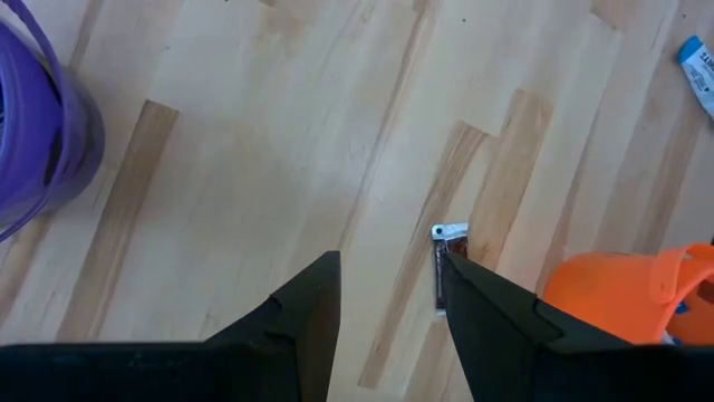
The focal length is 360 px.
> Needed: the hand-frame displacement taking the fingertips to the orange basket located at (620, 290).
[a] 17.6 cm to the right, 9.0 cm down, 12.4 cm forward
[b] 17.6 cm to the left, 9.0 cm down, 12.4 cm forward
[c] 17.6 cm to the right, 9.0 cm up, 12.4 cm forward
[d] 17.6 cm to the left, 9.0 cm up, 12.4 cm forward
[a] 17.6 cm to the right, 9.0 cm down, 12.4 cm forward
